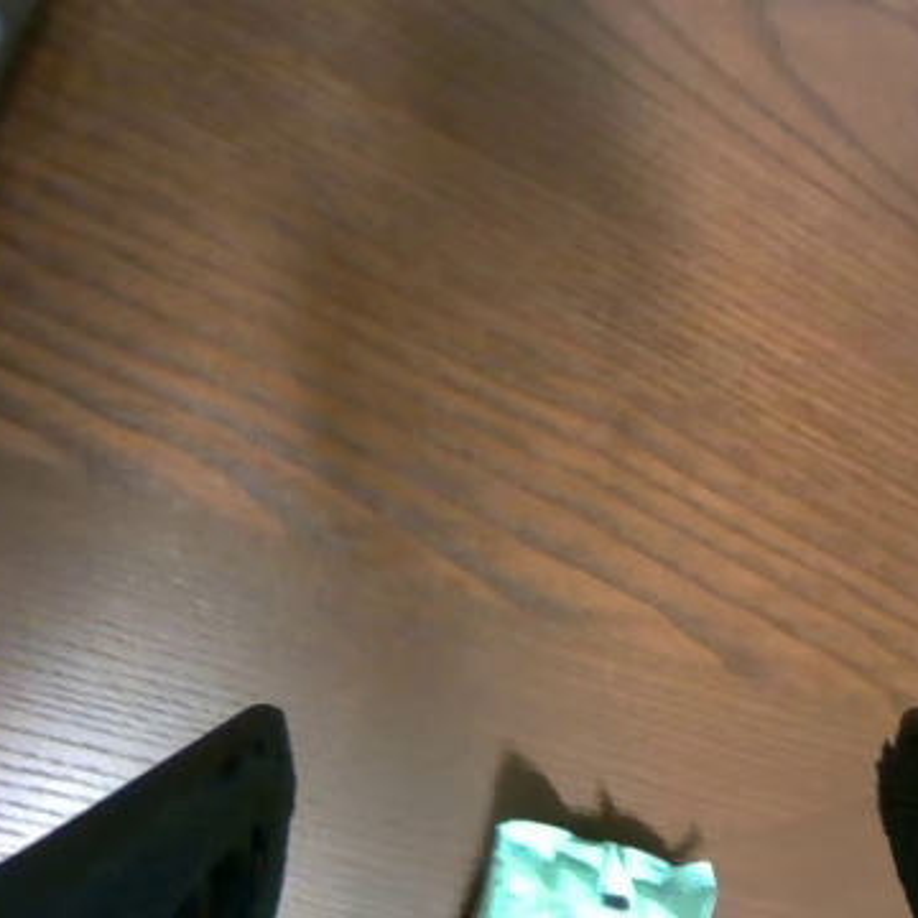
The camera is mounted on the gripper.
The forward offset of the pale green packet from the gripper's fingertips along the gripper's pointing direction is 0.107 m.
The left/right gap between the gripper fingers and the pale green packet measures 0.006 m to the left.
